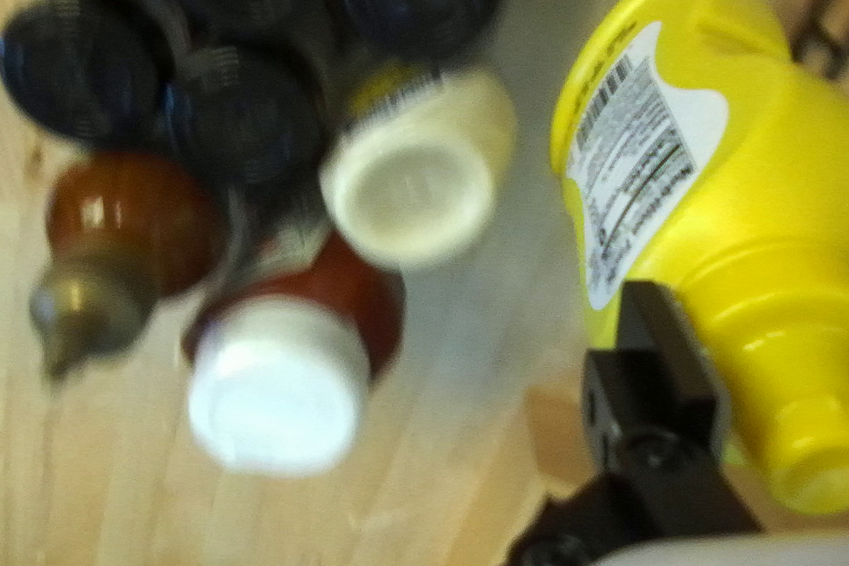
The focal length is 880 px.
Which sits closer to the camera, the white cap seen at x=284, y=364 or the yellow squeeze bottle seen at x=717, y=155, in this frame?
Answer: The yellow squeeze bottle.
